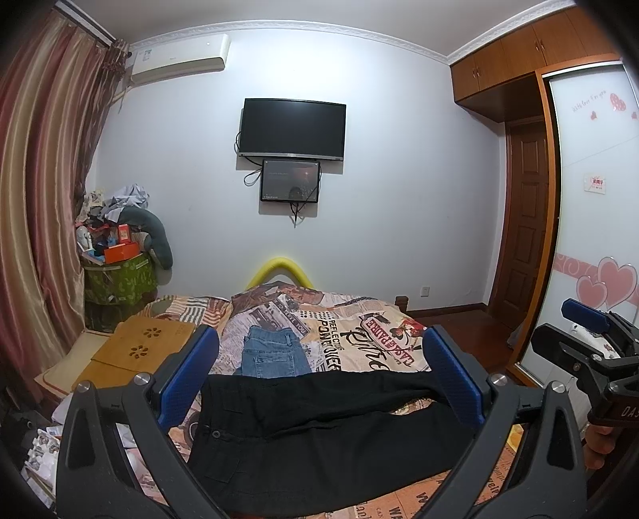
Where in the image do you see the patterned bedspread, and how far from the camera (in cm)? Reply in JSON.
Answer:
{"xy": [360, 331], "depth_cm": 86.2}

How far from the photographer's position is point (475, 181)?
1.918 metres

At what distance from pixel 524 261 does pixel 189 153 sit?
115.97 inches

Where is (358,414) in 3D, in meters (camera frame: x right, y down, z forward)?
(0.077, 0.323, 0.430)

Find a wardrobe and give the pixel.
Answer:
[591, 240]

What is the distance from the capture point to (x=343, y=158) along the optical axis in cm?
169.1

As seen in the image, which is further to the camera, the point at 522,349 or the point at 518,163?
the point at 518,163

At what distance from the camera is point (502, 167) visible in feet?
6.259

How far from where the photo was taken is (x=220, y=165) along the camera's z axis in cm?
155.8

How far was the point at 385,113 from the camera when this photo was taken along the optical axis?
165.2cm

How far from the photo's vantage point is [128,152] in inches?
53.97

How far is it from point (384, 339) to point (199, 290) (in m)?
1.487

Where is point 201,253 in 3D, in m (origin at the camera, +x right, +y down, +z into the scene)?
(-0.888, -0.032, 1.678)

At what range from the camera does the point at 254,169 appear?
63.43 inches

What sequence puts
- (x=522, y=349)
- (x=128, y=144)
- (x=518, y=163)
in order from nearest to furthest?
(x=522, y=349) → (x=128, y=144) → (x=518, y=163)

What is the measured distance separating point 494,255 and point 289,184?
2.155 m

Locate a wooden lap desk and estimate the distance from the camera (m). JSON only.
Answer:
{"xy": [136, 347], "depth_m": 0.645}

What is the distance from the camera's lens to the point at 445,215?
1.940m

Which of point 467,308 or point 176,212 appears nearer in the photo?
point 176,212

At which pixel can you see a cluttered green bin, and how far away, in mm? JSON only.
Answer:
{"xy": [120, 276], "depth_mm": 1167}

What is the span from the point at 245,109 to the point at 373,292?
1726mm
